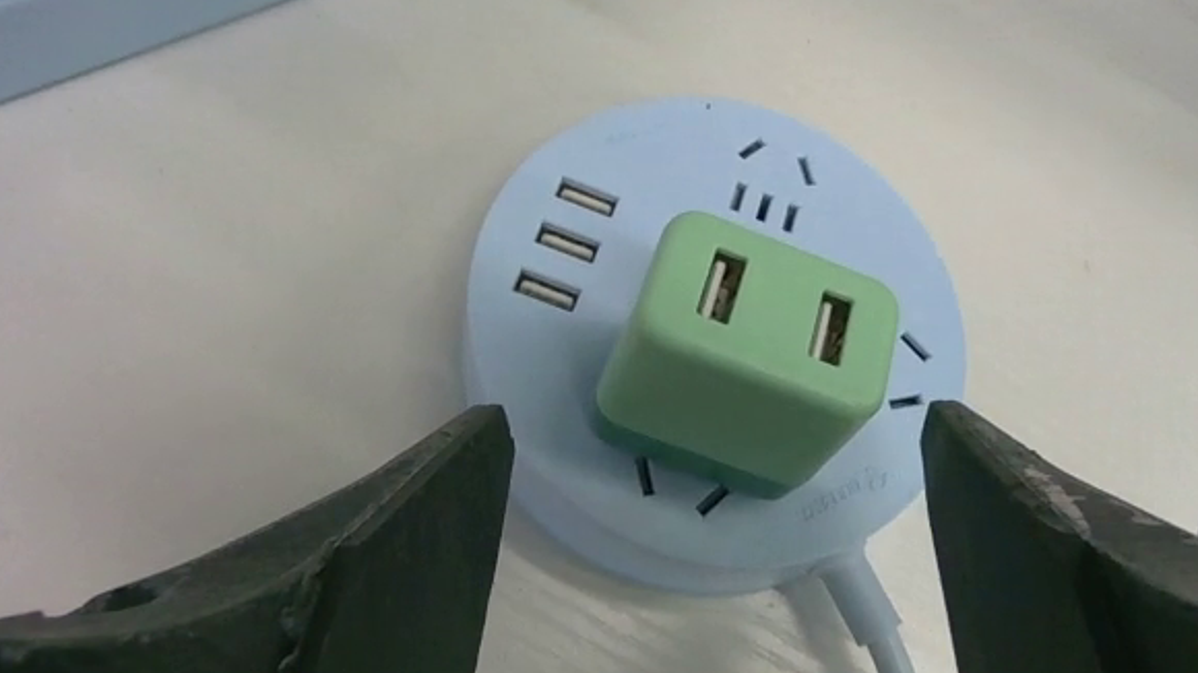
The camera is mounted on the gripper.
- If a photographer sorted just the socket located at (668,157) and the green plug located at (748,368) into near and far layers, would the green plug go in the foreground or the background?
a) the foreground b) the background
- a
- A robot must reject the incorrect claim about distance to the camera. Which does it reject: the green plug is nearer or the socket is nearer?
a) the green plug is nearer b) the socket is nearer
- b
